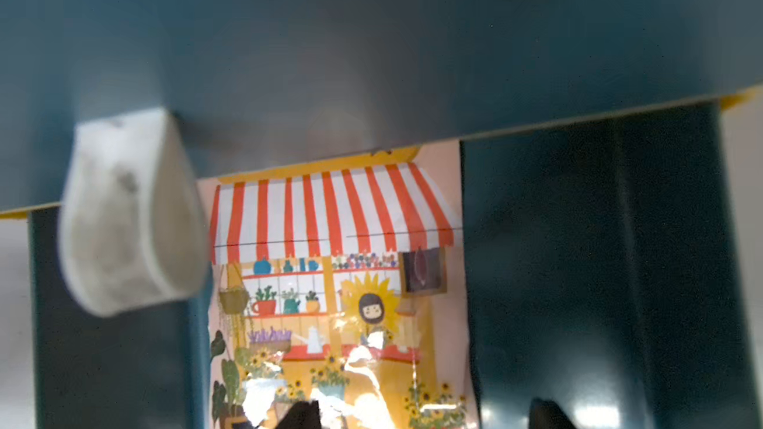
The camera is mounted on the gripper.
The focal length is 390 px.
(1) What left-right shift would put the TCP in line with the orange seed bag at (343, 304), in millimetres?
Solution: From here, 31 millimetres to the left.
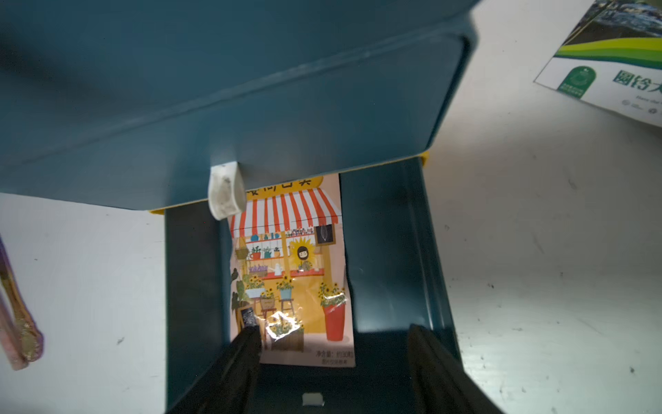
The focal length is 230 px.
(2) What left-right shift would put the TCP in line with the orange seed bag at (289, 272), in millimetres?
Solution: From here, 37 millimetres to the left.
